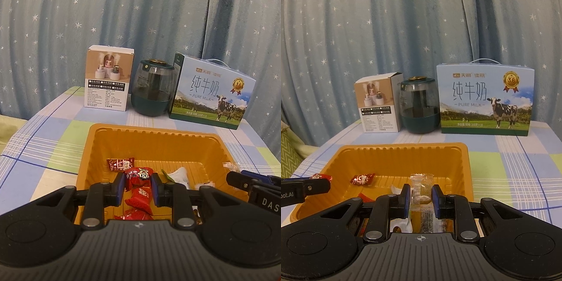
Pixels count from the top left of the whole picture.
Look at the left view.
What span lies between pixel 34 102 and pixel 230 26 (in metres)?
1.002

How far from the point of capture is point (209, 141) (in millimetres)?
332

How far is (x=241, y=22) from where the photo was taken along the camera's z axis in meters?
0.445

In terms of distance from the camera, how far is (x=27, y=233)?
0.044 meters

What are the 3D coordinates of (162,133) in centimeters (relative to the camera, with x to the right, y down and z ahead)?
(4.3, -1.3, 31.3)

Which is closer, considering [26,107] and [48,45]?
[48,45]

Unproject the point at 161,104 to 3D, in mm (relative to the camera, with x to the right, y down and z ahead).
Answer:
(65, -109, 480)

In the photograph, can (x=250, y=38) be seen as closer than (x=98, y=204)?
No

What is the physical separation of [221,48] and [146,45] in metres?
0.328

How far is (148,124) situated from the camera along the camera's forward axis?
0.464 m

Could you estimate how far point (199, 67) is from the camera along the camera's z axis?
1.364ft

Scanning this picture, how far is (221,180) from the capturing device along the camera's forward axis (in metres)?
0.286

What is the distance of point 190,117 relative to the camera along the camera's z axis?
0.511 m

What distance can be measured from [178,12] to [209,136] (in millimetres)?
480

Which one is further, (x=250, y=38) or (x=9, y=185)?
(x=250, y=38)

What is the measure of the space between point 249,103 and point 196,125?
43.9cm

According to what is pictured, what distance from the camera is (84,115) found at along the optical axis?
447 millimetres
